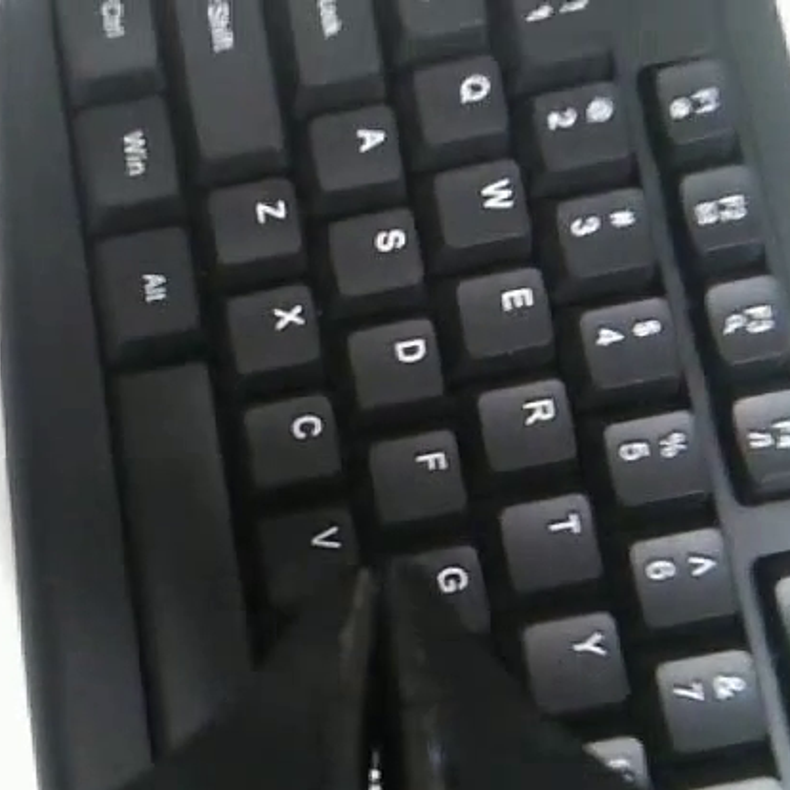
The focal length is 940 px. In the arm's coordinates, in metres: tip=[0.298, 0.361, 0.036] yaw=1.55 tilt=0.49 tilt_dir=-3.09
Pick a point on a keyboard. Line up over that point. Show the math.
Keyboard: pixel (458, 287)
Going straight down, the gripper lands at: (379, 658)
Gap right in the picture ≈ 0.012 m
Gap up in the picture ≈ 0.060 m
Picture right, in the arm's axes = (cos(yaw), sin(yaw)) = (cos(1.55), sin(1.55)) = (0.021, 1.000)
Picture up, in the arm's axes = (-sin(yaw), cos(yaw)) = (-1.000, 0.021)
Move = gap right × picture right + gap up × picture up = 0.012 × (0.021, 1.000) + 0.060 × (-1.000, 0.021) = (-0.060, 0.013) m
New position = tip + move = (0.298, 0.361) + (-0.060, 0.013) = (0.238, 0.374) m
Length of the move = √((-0.060)² + 0.013²) = 0.061 m
Lined up before moving (within 0.02 m)? 0.061 ≥ 0.02, so no
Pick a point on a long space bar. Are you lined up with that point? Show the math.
Long space bar: pixel (174, 495)
Going straight down, the gripper lands at: (379, 658)
Gap right in the picture ≈ -0.035 m
Gap up in the picture ≈ 0.025 m
Picture right, in the arm's axes = (cos(yaw), sin(yaw)) = (cos(1.55), sin(1.55)) = (0.021, 1.000)
Picture up, in the arm's axes = (-sin(yaw), cos(yaw)) = (-1.000, 0.021)
Move = gap right × picture right + gap up × picture up = -0.035 × (0.021, 1.000) + 0.025 × (-1.000, 0.021) = (-0.026, -0.034) m
New position = tip + move = (0.298, 0.361) + (-0.026, -0.034) = (0.272, 0.327) m
Length of the move = √((-0.026)² + (-0.034)²) = 0.043 m
Lined up (within 0.02 m)? 0.043 ≥ 0.02, so no
